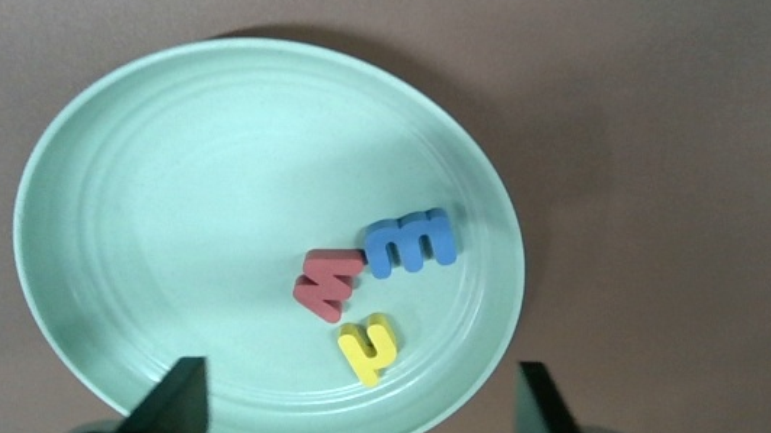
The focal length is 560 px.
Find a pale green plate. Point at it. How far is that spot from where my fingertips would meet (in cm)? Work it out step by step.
Where the fingertips would meet: pixel (363, 393), depth ≈ 16.4 cm
Pale green plate: pixel (192, 204), depth ≈ 23.3 cm
Ahead = object depth - fingertip depth = 23.3 - 16.4 = 6.9 cm
Right of the fingertips ≈ -7.6 cm
Down from the fingertips ≈ -5.2 cm
Total distance = √(ahead² + right² + down²) = √(6.9² + (-7.6)² + (-5.2)²) = 11.5 cm
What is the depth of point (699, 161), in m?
0.231
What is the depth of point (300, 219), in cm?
23.6
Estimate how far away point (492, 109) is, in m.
0.221
